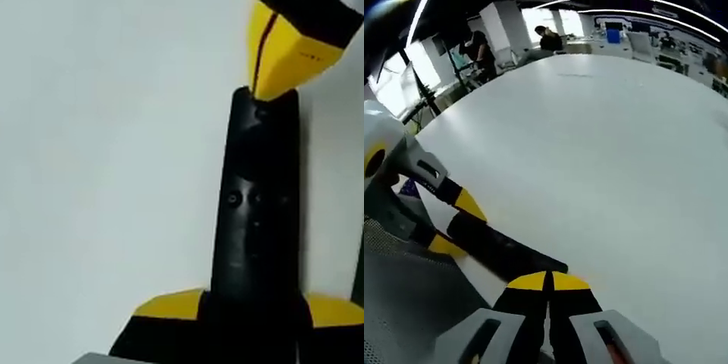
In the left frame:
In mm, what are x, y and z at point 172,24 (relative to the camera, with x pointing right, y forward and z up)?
(-13, 215, 124)

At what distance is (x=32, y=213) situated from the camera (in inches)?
6.98

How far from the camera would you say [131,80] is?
0.651 ft

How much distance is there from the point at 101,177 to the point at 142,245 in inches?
1.91

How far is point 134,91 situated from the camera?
0.635 feet

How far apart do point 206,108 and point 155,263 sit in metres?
0.093

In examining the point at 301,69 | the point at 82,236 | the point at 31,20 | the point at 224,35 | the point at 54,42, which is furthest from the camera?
the point at 31,20

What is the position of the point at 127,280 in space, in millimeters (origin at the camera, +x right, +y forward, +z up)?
(-30, 146, -50)

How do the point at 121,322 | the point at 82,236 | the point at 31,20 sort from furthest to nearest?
1. the point at 31,20
2. the point at 82,236
3. the point at 121,322

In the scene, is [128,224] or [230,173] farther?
[128,224]

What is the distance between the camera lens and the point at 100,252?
0.156 m

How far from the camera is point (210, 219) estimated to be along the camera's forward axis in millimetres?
147

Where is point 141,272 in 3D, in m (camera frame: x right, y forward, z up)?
(-0.022, 0.146, -0.045)

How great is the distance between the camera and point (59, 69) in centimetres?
22.7

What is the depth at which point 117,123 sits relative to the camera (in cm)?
18.6

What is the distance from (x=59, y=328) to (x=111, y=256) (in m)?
0.056

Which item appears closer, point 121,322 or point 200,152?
point 121,322

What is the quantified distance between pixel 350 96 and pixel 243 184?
0.095m

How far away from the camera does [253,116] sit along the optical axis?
0.433 ft

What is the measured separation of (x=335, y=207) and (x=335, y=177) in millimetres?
16

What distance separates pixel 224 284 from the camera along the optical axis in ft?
0.368

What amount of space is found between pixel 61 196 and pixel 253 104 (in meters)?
0.126

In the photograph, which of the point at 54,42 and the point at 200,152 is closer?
the point at 200,152
